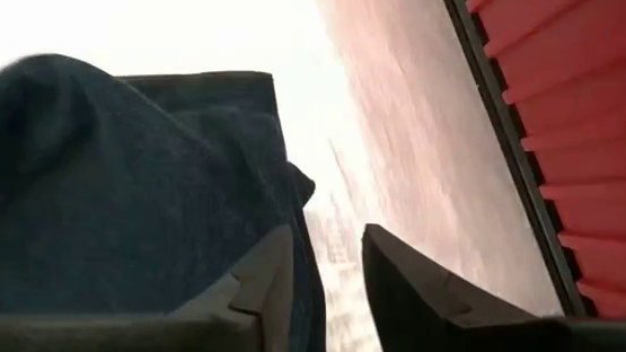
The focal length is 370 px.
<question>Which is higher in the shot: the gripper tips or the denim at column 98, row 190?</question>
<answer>The denim at column 98, row 190</answer>
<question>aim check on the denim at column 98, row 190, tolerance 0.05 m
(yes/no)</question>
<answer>No</answer>
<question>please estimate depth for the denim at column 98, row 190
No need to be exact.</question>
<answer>0.21 m</answer>
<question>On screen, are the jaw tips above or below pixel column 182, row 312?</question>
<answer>Above</answer>
